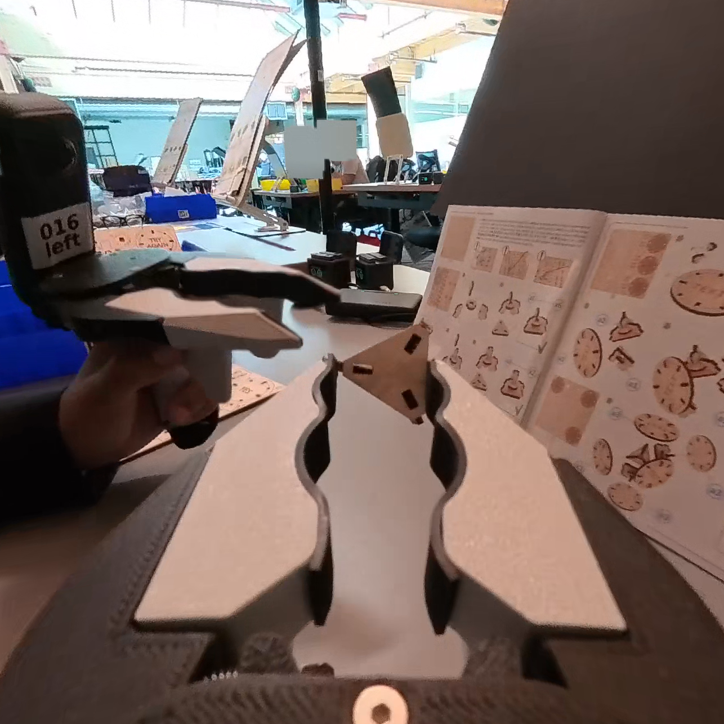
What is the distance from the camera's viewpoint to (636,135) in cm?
30.0

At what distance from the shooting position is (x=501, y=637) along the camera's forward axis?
0.062m

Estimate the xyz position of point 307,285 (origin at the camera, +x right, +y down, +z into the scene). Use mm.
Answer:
(-29, -39, 250)

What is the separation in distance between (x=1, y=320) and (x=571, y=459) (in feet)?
1.754

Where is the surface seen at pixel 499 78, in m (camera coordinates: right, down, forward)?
(0.127, -0.253, 0.432)

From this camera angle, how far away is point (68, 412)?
29.0cm

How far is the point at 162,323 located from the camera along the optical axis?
0.723 feet

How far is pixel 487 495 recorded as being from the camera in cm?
8.0

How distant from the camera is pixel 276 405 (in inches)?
4.30

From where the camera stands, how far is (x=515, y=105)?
40.5 centimetres

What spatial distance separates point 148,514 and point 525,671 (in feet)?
0.216

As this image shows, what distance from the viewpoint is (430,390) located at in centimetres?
12.7

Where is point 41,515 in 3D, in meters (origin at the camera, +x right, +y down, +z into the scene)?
(-0.212, 0.105, 0.304)

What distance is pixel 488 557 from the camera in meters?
0.068
